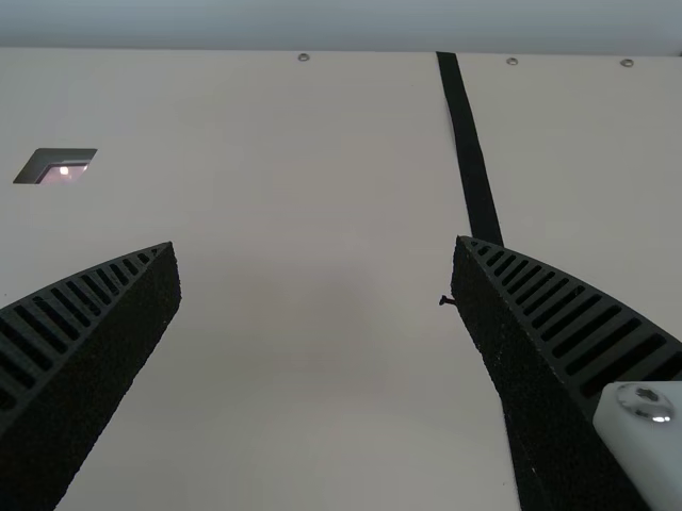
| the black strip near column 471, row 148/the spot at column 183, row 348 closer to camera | the spot at column 183, row 348 |
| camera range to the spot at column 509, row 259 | 4 in |
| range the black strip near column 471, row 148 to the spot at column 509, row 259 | 13 in |
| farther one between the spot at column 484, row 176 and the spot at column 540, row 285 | the spot at column 484, row 176 |
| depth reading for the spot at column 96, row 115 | 18 in |
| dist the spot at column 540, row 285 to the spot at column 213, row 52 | 22 in |
